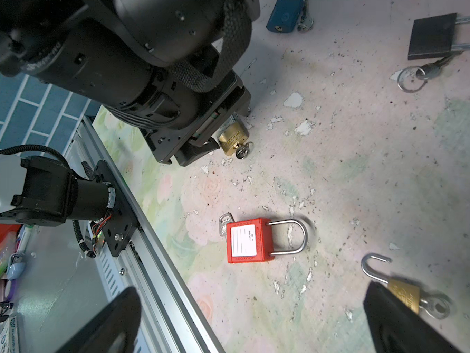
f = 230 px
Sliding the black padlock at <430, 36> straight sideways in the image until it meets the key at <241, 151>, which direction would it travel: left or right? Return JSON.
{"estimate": "left"}
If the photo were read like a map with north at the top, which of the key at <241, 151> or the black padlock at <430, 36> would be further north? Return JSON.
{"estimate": "the black padlock"}
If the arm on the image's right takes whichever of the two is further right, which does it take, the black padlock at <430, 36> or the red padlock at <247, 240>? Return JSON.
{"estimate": "the black padlock"}
